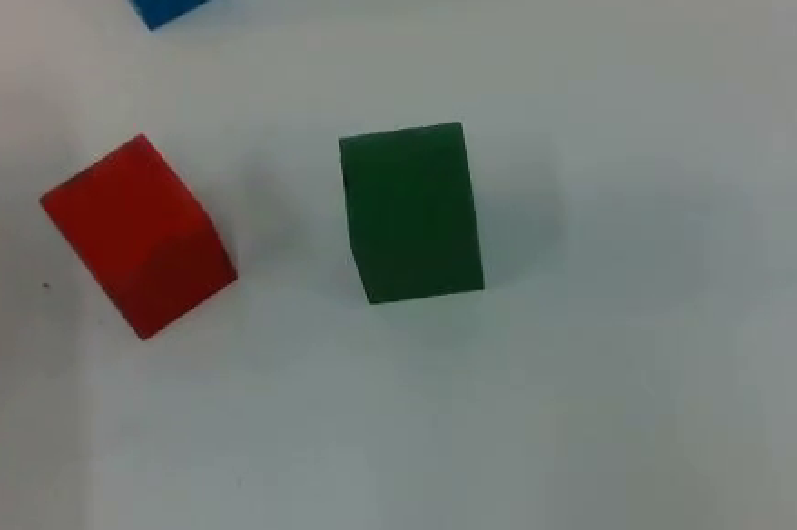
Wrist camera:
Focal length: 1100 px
how wide would u say the green cube at (409, 207) is
A rough figure will do. Write numbers in words. five centimetres
So how far away from us is the green cube at (409, 207) in this picture? A rough figure will do. Write numbers in words. forty-two centimetres
